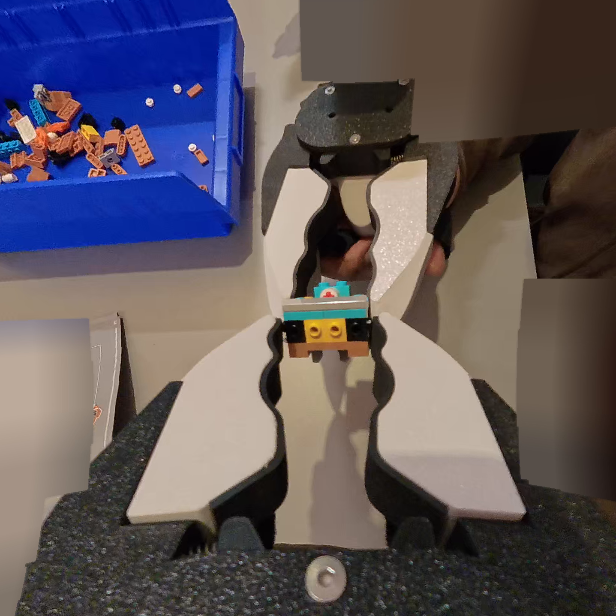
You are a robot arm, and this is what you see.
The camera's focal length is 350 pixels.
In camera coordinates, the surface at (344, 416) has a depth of 0.28 metres.
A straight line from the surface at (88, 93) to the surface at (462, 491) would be 0.52 metres long.
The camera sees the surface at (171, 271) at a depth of 0.34 metres.
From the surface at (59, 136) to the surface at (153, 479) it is 0.47 metres.
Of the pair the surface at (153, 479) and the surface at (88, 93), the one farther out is the surface at (88, 93).
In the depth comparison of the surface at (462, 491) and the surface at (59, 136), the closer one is the surface at (462, 491).
